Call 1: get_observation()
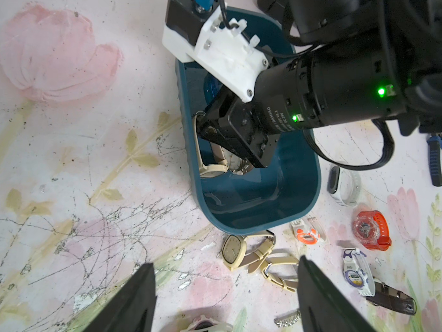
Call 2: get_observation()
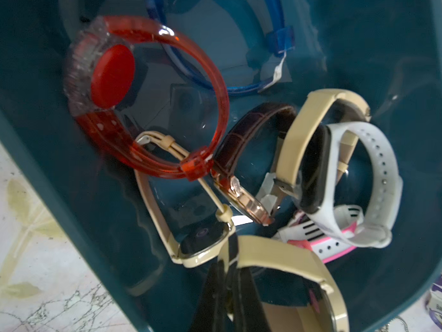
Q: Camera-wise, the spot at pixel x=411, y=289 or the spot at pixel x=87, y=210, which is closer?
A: The spot at pixel x=87, y=210
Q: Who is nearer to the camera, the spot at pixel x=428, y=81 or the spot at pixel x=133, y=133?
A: The spot at pixel x=428, y=81
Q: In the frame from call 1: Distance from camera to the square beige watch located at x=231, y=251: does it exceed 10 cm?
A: Yes
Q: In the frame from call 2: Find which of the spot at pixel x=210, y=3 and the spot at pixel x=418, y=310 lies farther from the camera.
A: The spot at pixel x=418, y=310
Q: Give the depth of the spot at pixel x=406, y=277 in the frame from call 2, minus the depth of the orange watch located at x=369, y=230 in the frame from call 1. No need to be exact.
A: -22 cm
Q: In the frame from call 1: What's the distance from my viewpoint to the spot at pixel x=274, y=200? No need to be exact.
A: 30 cm
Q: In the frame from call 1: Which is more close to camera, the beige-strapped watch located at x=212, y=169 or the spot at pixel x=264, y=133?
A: The spot at pixel x=264, y=133
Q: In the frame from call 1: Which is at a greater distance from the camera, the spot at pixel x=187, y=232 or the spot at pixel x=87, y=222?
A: The spot at pixel x=187, y=232
